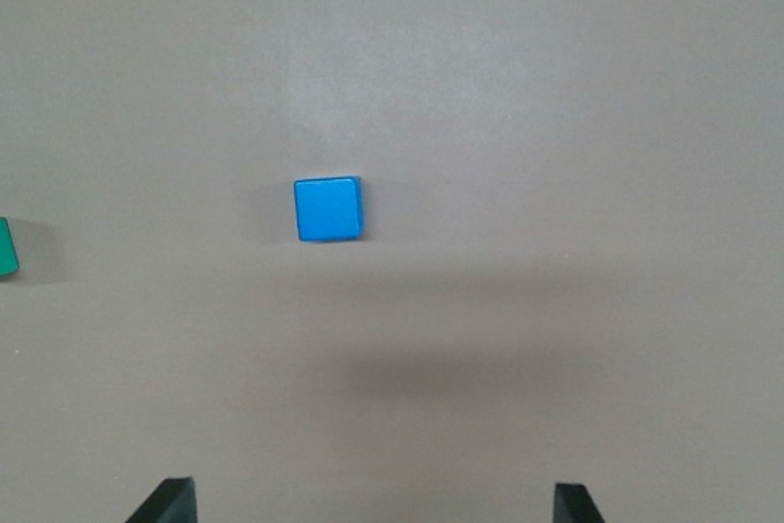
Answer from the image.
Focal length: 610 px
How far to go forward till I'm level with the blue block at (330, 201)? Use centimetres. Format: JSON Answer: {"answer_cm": 34.0}
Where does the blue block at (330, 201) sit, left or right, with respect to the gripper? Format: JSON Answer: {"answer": "left"}
